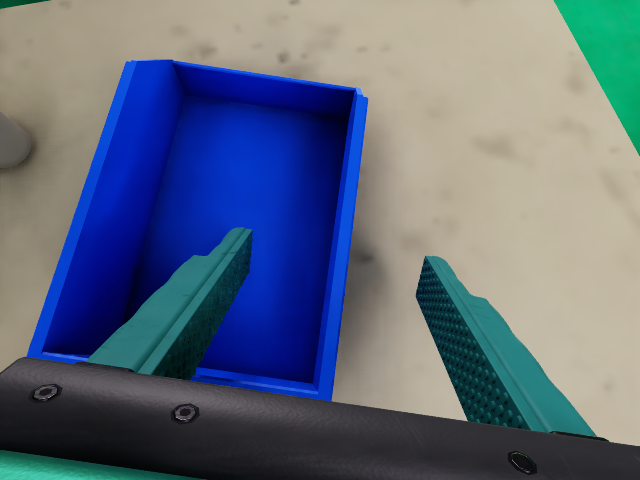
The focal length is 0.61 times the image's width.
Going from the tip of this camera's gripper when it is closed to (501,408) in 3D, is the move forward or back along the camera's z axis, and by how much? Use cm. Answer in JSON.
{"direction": "back", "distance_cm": 10.1}

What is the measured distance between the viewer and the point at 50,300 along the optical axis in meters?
0.17

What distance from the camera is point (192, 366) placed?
12.6 centimetres

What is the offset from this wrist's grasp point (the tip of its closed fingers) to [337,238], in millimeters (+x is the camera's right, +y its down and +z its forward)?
(0, -13, -18)

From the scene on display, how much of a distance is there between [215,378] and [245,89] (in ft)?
0.60

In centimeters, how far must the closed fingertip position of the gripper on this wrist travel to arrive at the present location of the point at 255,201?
7.8

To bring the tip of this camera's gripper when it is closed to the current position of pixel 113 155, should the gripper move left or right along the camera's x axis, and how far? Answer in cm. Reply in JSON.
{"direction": "left", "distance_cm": 10.9}

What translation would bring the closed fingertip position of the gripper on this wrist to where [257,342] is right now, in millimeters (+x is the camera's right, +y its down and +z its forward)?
(-45, 47, 22)

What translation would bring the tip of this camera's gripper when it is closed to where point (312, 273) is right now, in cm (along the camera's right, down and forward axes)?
(-1.3, 0.8, 3.5)

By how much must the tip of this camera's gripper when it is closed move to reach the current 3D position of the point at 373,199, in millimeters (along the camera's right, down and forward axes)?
(27, -39, 56)

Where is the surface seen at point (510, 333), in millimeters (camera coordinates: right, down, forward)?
(65, 32, 136)

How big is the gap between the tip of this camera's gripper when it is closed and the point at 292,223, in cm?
5.6

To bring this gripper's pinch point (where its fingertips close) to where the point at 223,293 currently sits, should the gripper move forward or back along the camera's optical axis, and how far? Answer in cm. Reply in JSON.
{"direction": "back", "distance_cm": 5.3}

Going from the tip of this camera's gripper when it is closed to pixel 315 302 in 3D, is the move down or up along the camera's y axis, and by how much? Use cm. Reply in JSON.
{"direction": "down", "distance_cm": 2.5}

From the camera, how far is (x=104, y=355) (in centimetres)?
9.5

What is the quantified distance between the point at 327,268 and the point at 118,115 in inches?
5.48

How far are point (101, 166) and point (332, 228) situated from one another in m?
0.13

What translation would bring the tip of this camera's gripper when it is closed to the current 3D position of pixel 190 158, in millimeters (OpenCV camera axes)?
(-93, -66, 53)

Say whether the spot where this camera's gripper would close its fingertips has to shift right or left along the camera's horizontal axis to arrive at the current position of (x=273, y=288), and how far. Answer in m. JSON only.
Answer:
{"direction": "left", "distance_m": 0.036}

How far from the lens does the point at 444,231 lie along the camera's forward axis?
259 millimetres
